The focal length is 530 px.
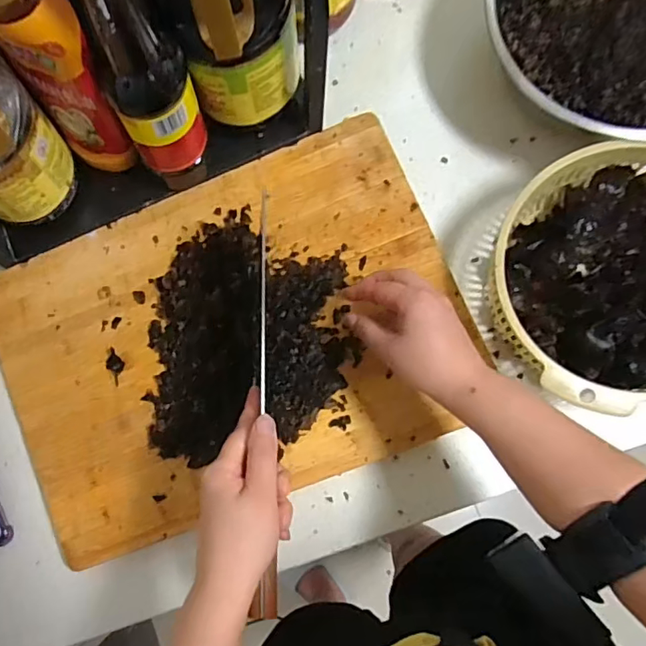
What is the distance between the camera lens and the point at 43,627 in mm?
437

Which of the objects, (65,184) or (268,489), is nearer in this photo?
(268,489)

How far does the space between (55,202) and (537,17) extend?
473 millimetres

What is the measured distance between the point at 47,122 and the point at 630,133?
0.481 meters

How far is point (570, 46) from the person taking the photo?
55.0cm

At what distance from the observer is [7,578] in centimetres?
45.0

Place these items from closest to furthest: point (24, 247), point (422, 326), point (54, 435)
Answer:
point (422, 326) < point (54, 435) < point (24, 247)

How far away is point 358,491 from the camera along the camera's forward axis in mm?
487

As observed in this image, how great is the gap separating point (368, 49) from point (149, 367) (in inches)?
15.21

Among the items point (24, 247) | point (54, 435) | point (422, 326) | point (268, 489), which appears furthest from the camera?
point (24, 247)

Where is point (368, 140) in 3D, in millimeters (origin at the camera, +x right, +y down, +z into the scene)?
(35, -167, 543)

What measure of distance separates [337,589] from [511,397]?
36.88 inches

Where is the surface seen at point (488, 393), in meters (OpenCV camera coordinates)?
(0.106, 0.051, 0.376)

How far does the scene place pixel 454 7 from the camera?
0.600 meters

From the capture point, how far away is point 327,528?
478 millimetres

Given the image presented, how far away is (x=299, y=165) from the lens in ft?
1.749

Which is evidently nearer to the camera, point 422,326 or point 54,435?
point 422,326

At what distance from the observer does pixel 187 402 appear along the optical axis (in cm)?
47.2

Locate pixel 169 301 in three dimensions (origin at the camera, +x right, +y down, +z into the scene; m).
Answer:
(-0.149, -0.018, 0.488)

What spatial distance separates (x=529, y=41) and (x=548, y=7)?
1.04 inches

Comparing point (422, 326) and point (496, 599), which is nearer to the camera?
point (422, 326)

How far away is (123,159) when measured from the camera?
498 mm

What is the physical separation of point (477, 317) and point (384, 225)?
121mm
